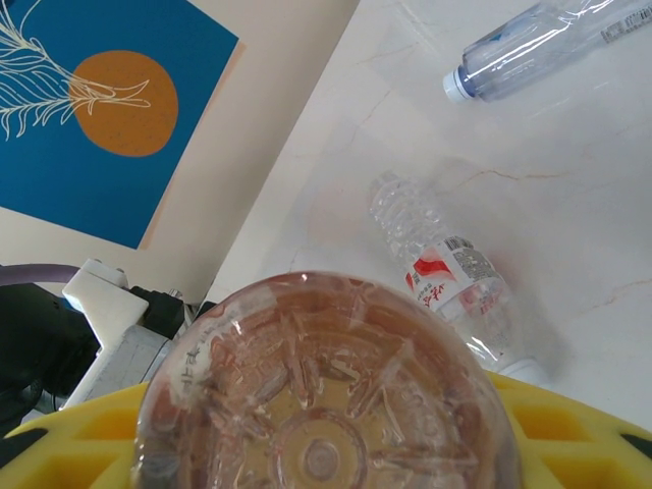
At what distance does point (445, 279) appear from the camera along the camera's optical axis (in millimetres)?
288

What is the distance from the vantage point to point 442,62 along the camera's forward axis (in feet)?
1.52

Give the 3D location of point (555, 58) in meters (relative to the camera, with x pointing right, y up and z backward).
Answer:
(0.196, 0.157, -0.334)

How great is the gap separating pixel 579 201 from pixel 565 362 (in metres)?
0.12

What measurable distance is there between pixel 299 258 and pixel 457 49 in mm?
320

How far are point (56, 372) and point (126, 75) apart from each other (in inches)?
21.92

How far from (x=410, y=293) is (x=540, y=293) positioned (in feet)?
0.39

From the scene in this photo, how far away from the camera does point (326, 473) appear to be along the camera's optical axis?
65 millimetres

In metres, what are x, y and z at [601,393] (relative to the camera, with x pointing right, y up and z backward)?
(0.175, -0.094, -0.250)

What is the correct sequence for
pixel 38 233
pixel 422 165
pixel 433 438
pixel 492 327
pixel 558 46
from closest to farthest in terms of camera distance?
pixel 433 438 → pixel 492 327 → pixel 558 46 → pixel 422 165 → pixel 38 233

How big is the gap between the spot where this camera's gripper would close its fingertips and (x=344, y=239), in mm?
398

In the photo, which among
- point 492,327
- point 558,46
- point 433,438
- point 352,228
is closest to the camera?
point 433,438

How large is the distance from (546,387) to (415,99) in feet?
1.13

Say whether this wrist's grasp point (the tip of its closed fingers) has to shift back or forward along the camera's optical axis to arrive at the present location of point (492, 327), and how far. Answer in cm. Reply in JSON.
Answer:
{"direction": "forward", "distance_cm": 17.0}

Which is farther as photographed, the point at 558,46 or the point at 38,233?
the point at 38,233

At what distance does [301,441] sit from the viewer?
6.7 centimetres

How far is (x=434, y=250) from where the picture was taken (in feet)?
1.00

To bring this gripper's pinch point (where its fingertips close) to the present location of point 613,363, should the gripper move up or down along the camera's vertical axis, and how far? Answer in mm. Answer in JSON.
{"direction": "down", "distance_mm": 41}

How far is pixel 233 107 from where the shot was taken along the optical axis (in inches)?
27.91

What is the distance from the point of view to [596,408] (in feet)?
0.82

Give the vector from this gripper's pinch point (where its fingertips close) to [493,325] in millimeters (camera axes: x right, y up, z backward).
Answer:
(111, -20, -170)

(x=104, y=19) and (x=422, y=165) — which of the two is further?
(x=104, y=19)

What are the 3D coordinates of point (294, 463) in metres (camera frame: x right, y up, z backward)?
(-0.005, -0.036, -0.066)

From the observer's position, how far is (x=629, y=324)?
0.25 m

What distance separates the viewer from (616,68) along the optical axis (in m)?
0.31

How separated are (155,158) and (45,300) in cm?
53.5

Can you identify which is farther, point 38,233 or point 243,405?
point 38,233
